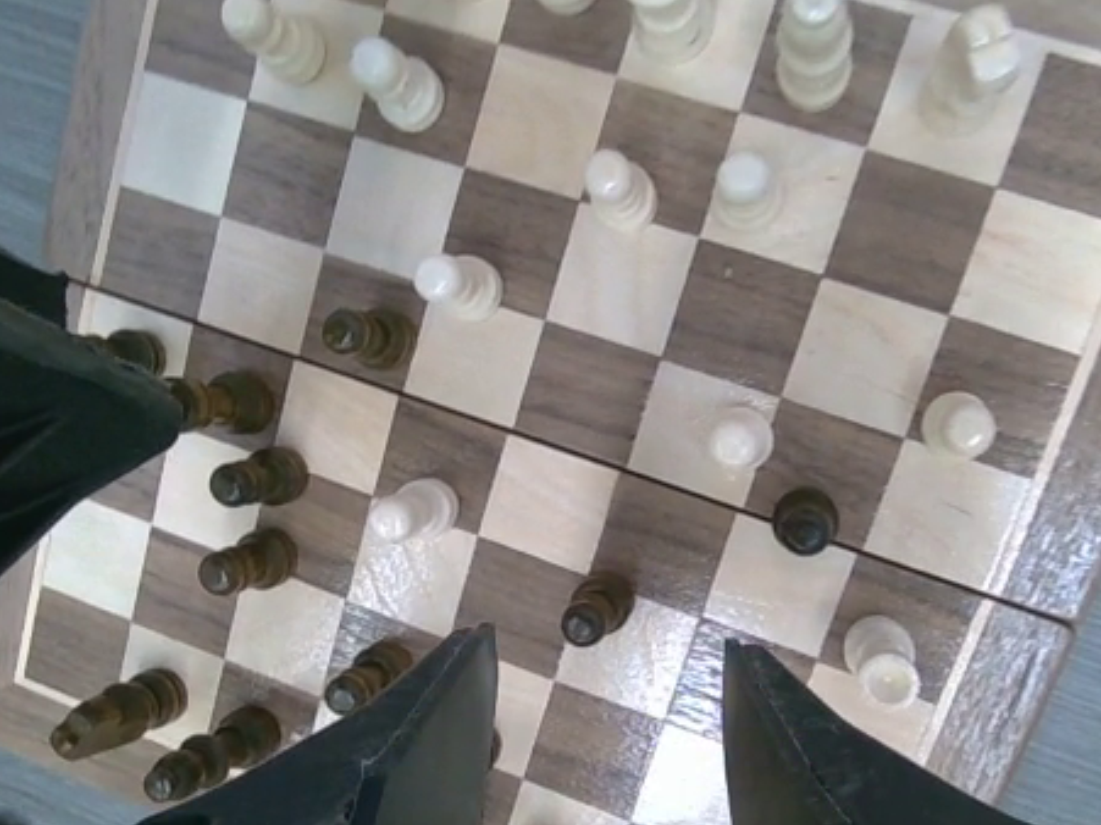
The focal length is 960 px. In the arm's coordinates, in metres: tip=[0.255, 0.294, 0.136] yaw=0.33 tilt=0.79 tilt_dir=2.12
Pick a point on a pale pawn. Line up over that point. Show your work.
Pale pawn: at (289, 40)
Going straight down, the gripper lands at: (690, 584)
Gap right in the image ≈ -0.094 m
Gap up in the image ≈ 0.129 m
Image right, in the arm's axes = (cos(yaw), sin(yaw)) = (cos(0.33), sin(0.33)) = (0.946, 0.324)
Image up, in the arm's axes = (-sin(yaw), cos(yaw)) = (-0.324, 0.946)
Move = gap right · image right + gap up · image up = -0.094 · (0.946, 0.324) + 0.129 · (-0.324, 0.946) = (-0.131, 0.092) m
Target = tip + move = (0.255, 0.294) + (-0.131, 0.092) = (0.124, 0.386) m
Length of the move = √((-0.131)² + 0.092²) = 0.160 m
Already lined up (within 0.02 m)? 0.160 ≥ 0.02, so no
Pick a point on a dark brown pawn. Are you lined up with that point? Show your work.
Dark brown pawn: at (142, 704)
Going straight down, the gripper lands at: (690, 584)
Gap right in the image ≈ -0.145 m
Gap up in the image ≈ -0.035 m
Image right, in the arm's axes = (cos(yaw), sin(yaw)) = (cos(0.33), sin(0.33)) = (0.946, 0.324)
Image up, in the arm's axes = (-sin(yaw), cos(yaw)) = (-0.324, 0.946)
Move = gap right · image right + gap up · image up = -0.145 · (0.946, 0.324) + (-0.035) · (-0.324, 0.946) = (-0.126, -0.080) m
Target = tip + move = (0.255, 0.294) + (-0.126, -0.080) = (0.129, 0.214) m
Length of the move = √((-0.126)² + (-0.080)²) = 0.149 m
Lined up (within 0.02 m)? 0.149 ≥ 0.02, so no
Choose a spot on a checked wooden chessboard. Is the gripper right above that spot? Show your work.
Checked wooden chessboard: at (1033, 264)
Going straight down, the gripper lands at: (690, 584)
Gap right in the image ≈ 0.077 m
Gap up in the image ≈ 0.075 m
Image right, in the arm's axes = (cos(yaw), sin(yaw)) = (cos(0.33), sin(0.33)) = (0.946, 0.324)
Image up, in the arm's axes = (-sin(yaw), cos(yaw)) = (-0.324, 0.946)
Move = gap right · image right + gap up · image up = 0.077 · (0.946, 0.324) + 0.075 · (-0.324, 0.946) = (0.049, 0.096) m
Target = tip + move = (0.255, 0.294) + (0.049, 0.096) = (0.304, 0.390) m
Length of the move = √(0.049² + 0.096²) = 0.108 m
Lined up (within 0.02 m)? 0.108 ≥ 0.02, so no
